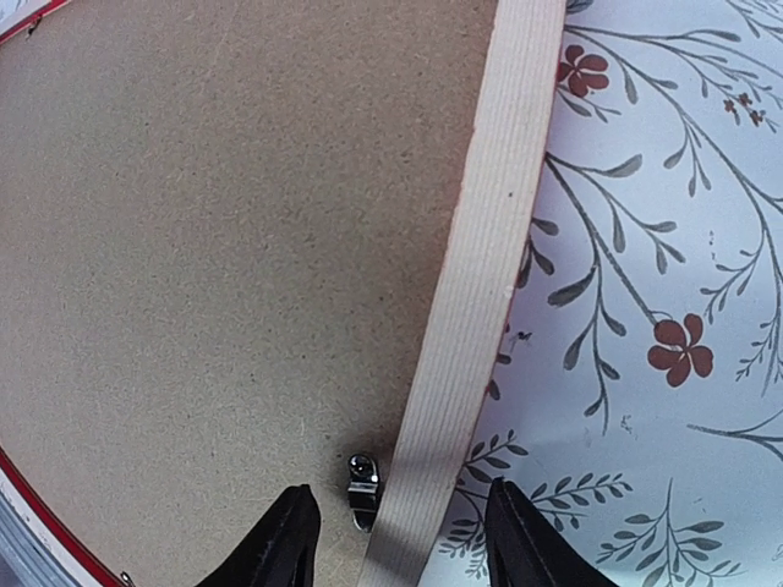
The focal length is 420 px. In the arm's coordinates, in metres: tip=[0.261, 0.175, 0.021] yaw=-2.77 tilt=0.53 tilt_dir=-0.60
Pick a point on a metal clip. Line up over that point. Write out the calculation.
Metal clip: at (362, 467)
Spot straight below the gripper: (402, 500)
Gap right in the image ≈ -0.013 m
Gap up in the image ≈ 0.004 m
Image right, in the arm's axes = (cos(yaw), sin(yaw)) = (cos(-2.77), sin(-2.77)) = (-0.932, -0.363)
Image up, in the arm's axes = (-sin(yaw), cos(yaw)) = (0.363, -0.932)
Move = gap right * image right + gap up * image up = -0.013 * (-0.932, -0.363) + 0.004 * (0.363, -0.932) = (0.014, 0.001) m
Target = tip + move = (0.261, 0.175) + (0.014, 0.001) = (0.275, 0.176) m
Distance to move = sqrt(0.014^2 + 0.001^2) = 0.014 m
Lined up before moving (within 0.02 m)? 0.014 < 0.02, so yes
